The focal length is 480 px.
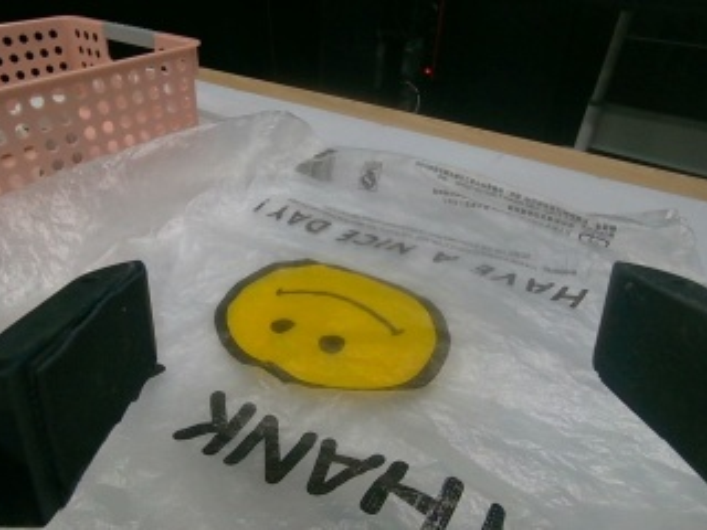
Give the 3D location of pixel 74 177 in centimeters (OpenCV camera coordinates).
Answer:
(-17.2, -5.4, 28.8)

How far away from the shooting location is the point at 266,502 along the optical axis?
0.549 feet

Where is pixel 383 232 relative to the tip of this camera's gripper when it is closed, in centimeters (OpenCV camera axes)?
(1.4, -2.7, 19.6)

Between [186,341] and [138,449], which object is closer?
[138,449]

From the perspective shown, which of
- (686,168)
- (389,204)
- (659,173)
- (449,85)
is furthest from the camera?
(449,85)

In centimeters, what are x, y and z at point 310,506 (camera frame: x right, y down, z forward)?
(-1.5, 8.5, 16.7)

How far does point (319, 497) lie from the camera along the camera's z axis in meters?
0.170

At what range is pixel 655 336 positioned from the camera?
0.263 feet

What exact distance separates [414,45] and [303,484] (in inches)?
78.68

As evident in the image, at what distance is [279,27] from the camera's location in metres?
1.454

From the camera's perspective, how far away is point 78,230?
0.304 meters

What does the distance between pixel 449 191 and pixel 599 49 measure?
4.730 feet

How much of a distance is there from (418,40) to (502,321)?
1907mm

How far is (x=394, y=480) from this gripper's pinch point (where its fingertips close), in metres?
0.097

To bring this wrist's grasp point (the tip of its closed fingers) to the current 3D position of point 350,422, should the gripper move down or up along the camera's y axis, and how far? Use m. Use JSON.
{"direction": "down", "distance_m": 0.058}

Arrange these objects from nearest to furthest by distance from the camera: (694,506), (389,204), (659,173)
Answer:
1. (694,506)
2. (389,204)
3. (659,173)

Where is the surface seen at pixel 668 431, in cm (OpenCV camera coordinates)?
(5.0, 2.7, 7.8)

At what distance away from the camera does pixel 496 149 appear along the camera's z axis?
0.461 m

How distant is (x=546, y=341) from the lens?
0.769 ft

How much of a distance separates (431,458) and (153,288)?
0.560ft

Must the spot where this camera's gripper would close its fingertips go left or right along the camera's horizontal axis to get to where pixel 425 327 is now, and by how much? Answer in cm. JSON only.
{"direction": "right", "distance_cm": 3.0}

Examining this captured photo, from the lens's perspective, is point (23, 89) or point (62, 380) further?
point (23, 89)

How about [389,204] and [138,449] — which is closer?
[138,449]

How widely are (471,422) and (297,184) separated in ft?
0.728

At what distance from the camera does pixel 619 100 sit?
147.0 centimetres

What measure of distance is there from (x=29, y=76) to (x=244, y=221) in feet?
1.096

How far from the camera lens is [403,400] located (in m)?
0.204
